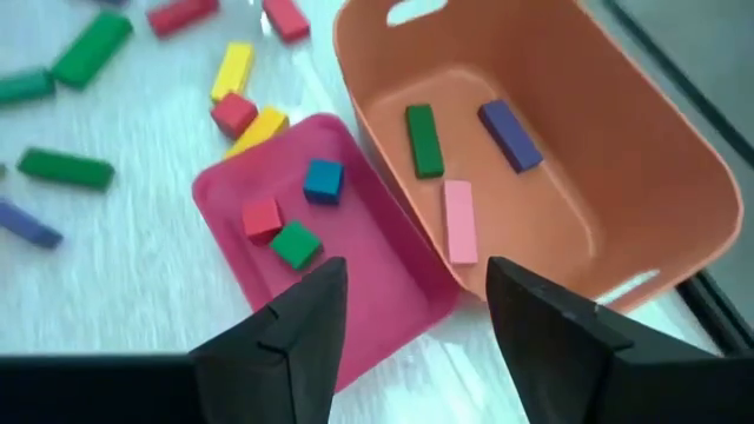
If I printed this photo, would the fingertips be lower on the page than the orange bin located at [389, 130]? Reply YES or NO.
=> YES
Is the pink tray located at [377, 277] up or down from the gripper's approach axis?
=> down
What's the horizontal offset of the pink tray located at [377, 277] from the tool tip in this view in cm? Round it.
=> left: 1
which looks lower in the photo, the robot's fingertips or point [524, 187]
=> the robot's fingertips
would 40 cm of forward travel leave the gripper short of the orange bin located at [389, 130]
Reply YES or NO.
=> NO
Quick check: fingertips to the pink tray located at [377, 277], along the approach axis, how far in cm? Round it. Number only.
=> 20
